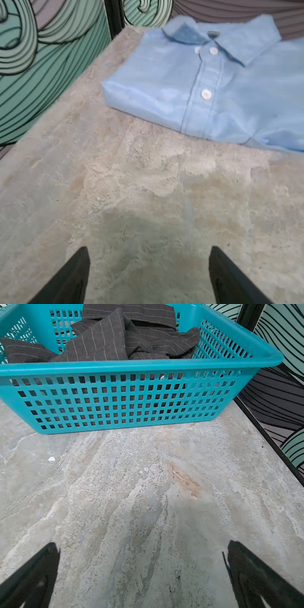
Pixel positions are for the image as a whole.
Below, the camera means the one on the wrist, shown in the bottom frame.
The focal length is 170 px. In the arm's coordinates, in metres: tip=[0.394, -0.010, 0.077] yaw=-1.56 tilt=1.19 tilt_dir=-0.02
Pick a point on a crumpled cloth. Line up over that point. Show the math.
Crumpled cloth: at (103, 338)
Where the gripper would land: (133, 574)
Offset right in the image: about -0.050 m
Offset up in the image: about 0.227 m
Image right, in the arm's axes = (cos(yaw), sin(yaw)) = (cos(-1.56), sin(-1.56)) = (0.011, -1.000)
Image up, in the arm's axes = (-sin(yaw), cos(yaw)) = (1.000, 0.011)
Move = offset right * image right + offset up * image up = -0.050 * (0.011, -1.000) + 0.227 * (1.000, 0.011) = (0.226, 0.052) m
New position = tip + move = (0.394, -0.010) + (0.226, 0.052) = (0.620, 0.042) m
Length of the move = sqrt(0.226^2 + 0.052^2) = 0.232 m
Lined up before moving (within 0.02 m)? 0.232 >= 0.02, so no
